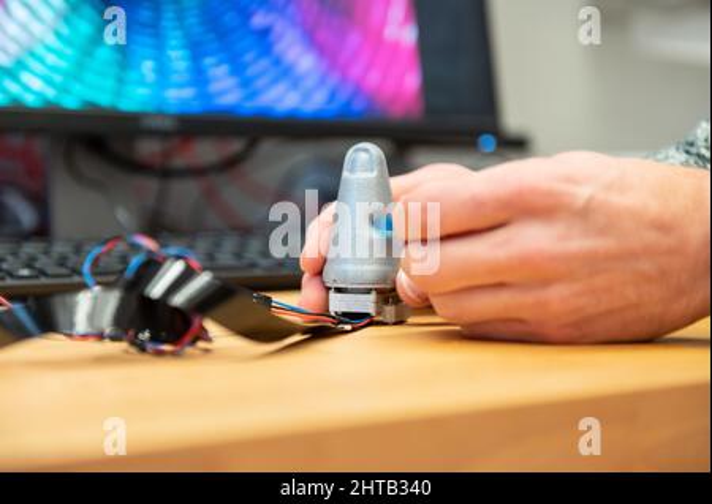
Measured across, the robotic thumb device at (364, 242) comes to 2.9cm.
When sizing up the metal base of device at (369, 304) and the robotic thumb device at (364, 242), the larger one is the robotic thumb device.
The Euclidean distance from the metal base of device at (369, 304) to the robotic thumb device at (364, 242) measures 3.0cm.
